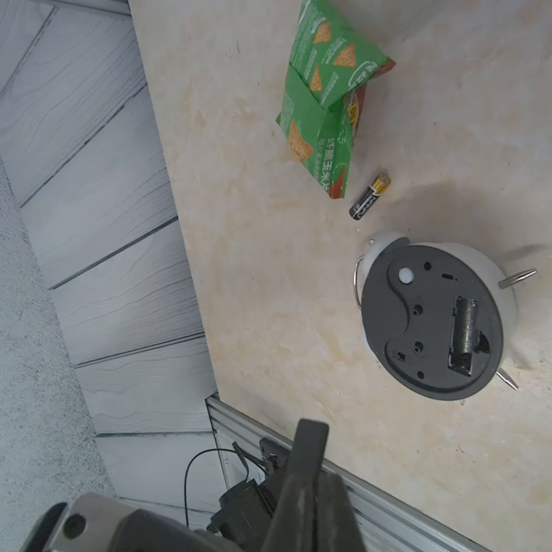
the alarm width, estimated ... 116 mm
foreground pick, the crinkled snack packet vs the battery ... the crinkled snack packet
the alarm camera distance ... 281 mm
